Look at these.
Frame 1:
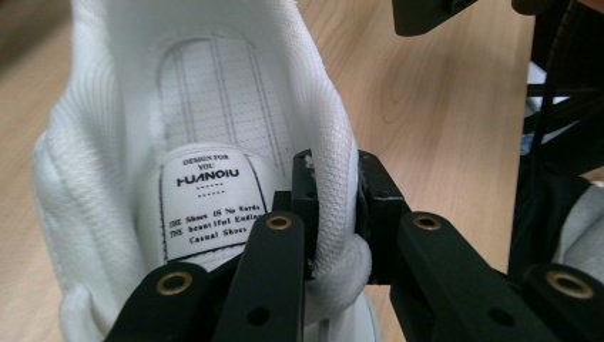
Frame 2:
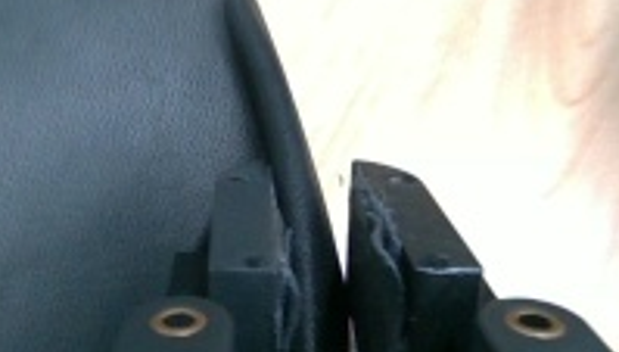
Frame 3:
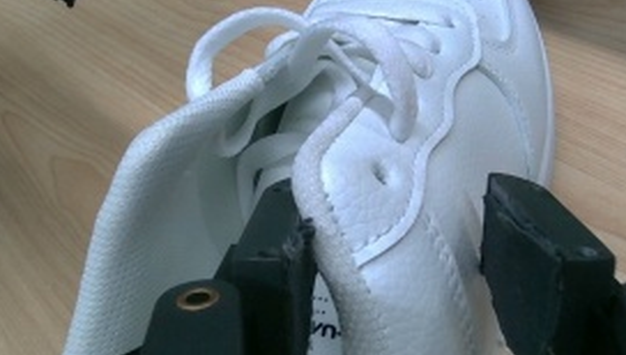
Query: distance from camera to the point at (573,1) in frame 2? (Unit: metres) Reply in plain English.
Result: The point at (573,1) in frame 2 sits about 0.201 metres away.
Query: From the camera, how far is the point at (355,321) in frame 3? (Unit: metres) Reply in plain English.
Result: The camera is 0.077 metres from the point at (355,321) in frame 3.
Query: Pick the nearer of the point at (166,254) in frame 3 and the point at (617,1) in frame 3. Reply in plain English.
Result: The point at (166,254) in frame 3 is nearer the lens.
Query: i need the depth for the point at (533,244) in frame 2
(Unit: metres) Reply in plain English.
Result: Somewhere near 0.172 metres.
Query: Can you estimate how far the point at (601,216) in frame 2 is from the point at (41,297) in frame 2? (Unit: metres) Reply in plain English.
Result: 0.145 metres or so.
